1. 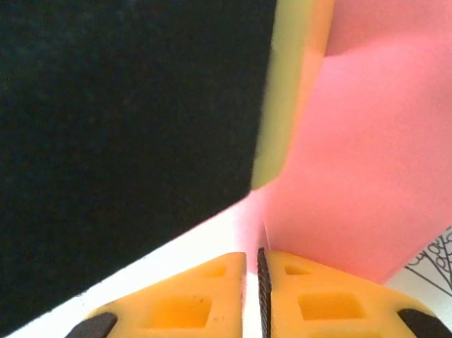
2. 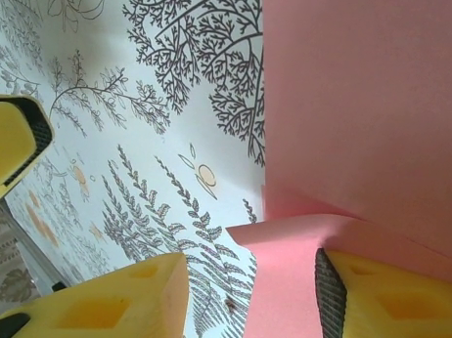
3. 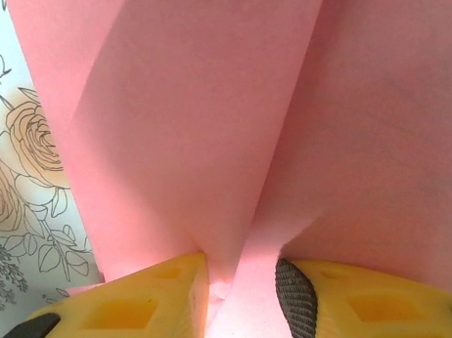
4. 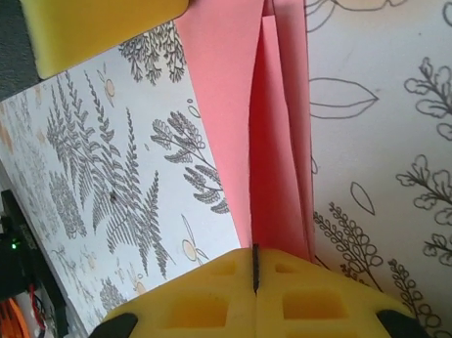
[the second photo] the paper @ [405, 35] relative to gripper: 23 mm right, then 59 mm up, then 10 mm back
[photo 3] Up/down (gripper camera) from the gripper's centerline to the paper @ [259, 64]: up
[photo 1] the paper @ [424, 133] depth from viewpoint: 72 mm
